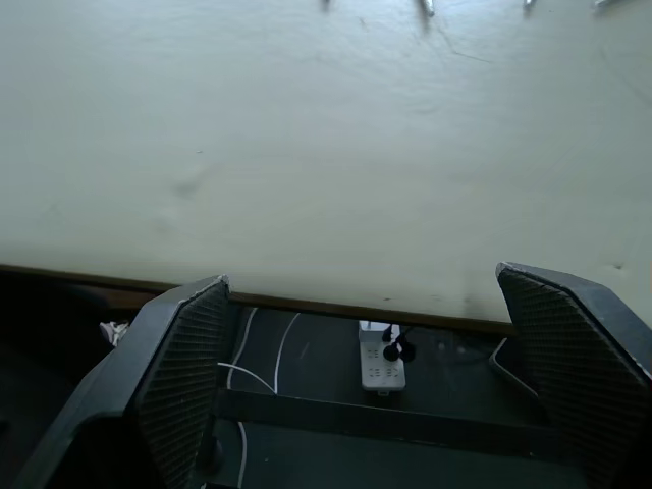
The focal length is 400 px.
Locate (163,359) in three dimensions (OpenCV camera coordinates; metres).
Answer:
(-0.025, 0.018, 0.063)

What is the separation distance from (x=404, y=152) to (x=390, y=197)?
0.68 inches

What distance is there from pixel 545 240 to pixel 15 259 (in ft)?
0.494

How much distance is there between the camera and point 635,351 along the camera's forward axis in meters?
0.060

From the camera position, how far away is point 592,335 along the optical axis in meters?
0.065

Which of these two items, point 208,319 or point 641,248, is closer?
point 208,319

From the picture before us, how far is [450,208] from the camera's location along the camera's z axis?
11.8cm

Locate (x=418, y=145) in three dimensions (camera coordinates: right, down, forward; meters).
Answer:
(0.030, -0.031, 0.128)

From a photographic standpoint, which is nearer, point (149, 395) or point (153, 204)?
point (149, 395)

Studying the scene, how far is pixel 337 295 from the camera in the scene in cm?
10.7

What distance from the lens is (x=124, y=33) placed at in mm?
156

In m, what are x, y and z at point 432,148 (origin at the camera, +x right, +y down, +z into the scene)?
(0.034, -0.030, 0.127)

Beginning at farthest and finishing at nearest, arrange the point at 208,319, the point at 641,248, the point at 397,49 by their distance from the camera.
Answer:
1. the point at 397,49
2. the point at 641,248
3. the point at 208,319

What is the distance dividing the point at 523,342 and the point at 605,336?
0.032m

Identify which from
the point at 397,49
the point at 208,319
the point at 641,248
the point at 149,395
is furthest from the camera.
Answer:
the point at 397,49

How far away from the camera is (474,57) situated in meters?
0.149

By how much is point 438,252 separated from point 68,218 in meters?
0.108

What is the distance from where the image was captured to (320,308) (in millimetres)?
104

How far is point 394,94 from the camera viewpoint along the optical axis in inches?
5.43

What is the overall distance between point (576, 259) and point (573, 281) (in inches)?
1.61

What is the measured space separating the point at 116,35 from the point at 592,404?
0.620 ft

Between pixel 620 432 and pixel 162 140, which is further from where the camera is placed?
pixel 162 140

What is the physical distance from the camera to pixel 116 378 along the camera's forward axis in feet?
0.199
